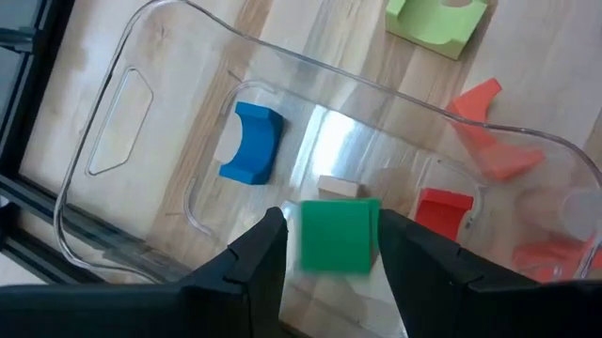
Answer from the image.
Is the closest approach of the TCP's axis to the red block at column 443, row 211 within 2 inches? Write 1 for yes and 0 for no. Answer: 0
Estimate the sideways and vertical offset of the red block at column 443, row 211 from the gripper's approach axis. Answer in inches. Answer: Right by 3.3 inches; down by 1.5 inches
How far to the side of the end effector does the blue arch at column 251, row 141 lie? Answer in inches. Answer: Left by 2.1 inches
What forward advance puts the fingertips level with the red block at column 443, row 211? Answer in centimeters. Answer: Around 8.5 centimeters
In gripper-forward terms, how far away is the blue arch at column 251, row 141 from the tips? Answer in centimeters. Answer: Around 14.5 centimeters
